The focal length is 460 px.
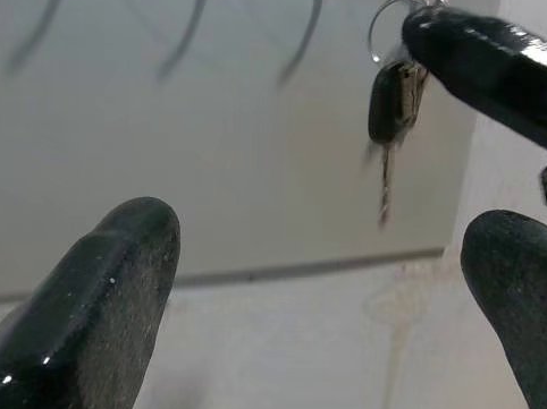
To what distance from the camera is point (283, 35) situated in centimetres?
23.9

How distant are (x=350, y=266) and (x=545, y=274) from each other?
0.240m

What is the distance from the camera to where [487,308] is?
0.304 ft

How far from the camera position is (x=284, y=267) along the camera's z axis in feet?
0.960

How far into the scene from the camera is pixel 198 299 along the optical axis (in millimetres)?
279

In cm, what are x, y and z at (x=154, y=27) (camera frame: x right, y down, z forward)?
(-5.6, -8.4, 21.7)

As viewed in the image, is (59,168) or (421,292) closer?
(59,168)

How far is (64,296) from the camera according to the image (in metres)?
0.064

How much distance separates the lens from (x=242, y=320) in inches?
11.63

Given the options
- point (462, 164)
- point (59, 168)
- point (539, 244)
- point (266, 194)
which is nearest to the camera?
point (539, 244)

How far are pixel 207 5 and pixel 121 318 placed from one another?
0.189m

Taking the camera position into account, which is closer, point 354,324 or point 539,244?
point 539,244

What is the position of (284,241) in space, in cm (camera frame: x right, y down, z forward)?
(0.7, 2.3, 28.4)

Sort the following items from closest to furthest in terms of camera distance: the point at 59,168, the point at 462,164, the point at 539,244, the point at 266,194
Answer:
the point at 539,244
the point at 59,168
the point at 266,194
the point at 462,164

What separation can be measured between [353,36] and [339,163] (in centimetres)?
7.3

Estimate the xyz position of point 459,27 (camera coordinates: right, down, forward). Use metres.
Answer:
(0.060, -0.057, 0.144)

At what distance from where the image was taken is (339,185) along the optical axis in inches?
11.13

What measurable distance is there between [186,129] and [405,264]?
0.187 m

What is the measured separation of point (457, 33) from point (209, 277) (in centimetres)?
19.0

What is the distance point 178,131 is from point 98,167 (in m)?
0.043

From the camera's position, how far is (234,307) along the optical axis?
290mm

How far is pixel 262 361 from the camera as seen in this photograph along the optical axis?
1.027 feet

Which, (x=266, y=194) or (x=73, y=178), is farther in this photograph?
(x=266, y=194)
